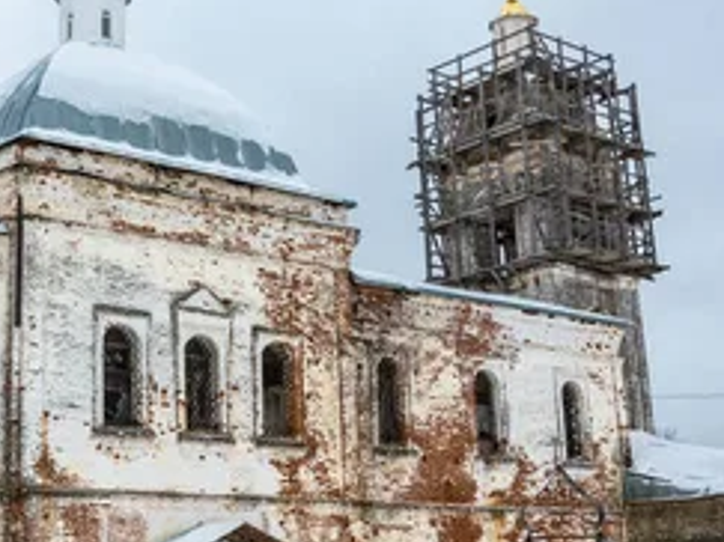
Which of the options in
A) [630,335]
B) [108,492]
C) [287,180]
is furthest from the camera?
[630,335]

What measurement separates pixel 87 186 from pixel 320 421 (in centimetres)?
555

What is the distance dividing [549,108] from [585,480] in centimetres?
1499

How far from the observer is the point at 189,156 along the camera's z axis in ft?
68.4

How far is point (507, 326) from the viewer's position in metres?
25.9

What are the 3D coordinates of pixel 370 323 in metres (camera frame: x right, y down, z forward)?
(0.14, 0.92, 23.24)

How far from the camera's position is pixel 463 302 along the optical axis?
25046 mm

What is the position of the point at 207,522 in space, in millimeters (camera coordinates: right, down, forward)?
(-2317, 3776, 19474)

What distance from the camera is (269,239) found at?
21.4m

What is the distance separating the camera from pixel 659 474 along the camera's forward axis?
2712 cm

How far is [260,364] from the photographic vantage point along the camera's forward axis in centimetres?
2106

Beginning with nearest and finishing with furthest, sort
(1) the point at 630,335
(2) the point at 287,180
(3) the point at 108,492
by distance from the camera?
(3) the point at 108,492
(2) the point at 287,180
(1) the point at 630,335

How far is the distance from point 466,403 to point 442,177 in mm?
16973

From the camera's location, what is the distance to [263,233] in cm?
2134

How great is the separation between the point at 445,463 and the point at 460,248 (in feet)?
51.8

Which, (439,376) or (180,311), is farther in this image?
(439,376)

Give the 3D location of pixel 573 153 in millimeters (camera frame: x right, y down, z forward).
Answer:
(6083, -3437, 39262)

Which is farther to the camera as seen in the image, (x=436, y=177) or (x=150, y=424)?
(x=436, y=177)

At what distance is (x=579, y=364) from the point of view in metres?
27.2

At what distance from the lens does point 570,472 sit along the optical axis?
26.3 m

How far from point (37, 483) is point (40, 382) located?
141 cm

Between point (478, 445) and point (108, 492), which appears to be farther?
point (478, 445)

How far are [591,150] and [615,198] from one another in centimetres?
162
